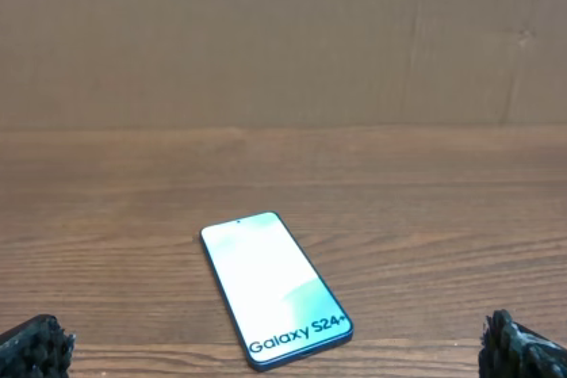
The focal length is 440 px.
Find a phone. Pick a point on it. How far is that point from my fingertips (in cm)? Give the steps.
Where the fingertips would meet: pixel (275, 339), depth ≈ 9.5 cm
Phone: pixel (292, 320), depth ≈ 30.5 cm
Ahead = object depth − fingertip depth = 30.5 − 9.5 = 21.0 cm
Right of the fingertips ≈ 1.0 cm
Down from the fingertips ≈ 6.1 cm
Total distance = √(ahead² + right² + down²) = √(21.0² + 1.0² + 6.1²) = 21.9 cm
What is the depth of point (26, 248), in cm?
39.4
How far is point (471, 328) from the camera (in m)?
0.31
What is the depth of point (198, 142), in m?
0.58
